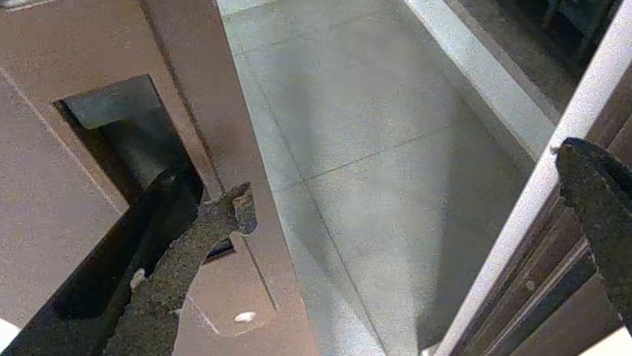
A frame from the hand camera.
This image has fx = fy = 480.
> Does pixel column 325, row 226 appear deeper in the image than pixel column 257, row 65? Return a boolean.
False
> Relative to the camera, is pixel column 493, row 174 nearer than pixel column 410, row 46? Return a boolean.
True
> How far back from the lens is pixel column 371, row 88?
Roughly 1.56 m.
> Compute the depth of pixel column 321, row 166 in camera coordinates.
Roughly 1.42 m.
